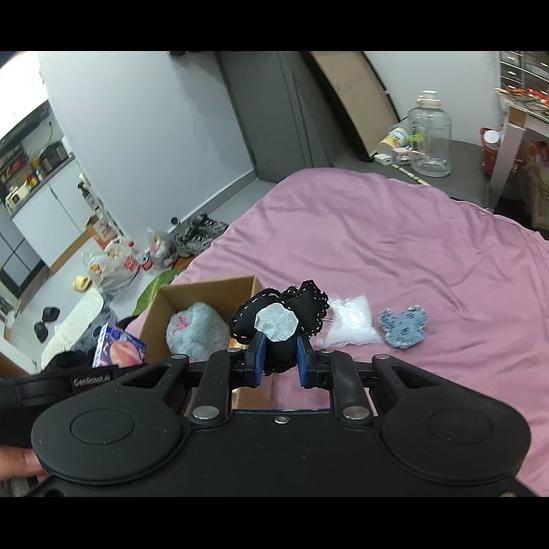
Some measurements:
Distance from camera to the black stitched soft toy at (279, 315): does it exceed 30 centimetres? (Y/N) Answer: N
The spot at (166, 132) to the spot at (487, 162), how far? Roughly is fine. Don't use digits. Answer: One hundred forty centimetres
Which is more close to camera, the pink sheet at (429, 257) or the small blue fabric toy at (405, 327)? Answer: The small blue fabric toy
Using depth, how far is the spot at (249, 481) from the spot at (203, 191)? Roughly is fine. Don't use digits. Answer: One hundred fifty-seven centimetres
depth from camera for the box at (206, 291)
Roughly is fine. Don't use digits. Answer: Thirty-three centimetres
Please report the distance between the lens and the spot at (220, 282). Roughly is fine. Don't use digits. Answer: Thirty-one centimetres
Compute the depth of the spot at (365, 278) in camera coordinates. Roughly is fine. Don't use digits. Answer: Thirty-six centimetres
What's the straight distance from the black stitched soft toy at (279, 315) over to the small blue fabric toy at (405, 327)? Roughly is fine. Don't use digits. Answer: Twenty centimetres
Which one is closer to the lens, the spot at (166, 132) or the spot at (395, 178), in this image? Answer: The spot at (395, 178)
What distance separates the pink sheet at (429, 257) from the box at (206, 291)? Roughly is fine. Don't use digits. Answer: Thirty-four centimetres
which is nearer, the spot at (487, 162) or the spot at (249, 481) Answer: The spot at (249, 481)
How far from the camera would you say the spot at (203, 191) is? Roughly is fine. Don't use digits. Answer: One hundred forty-three centimetres
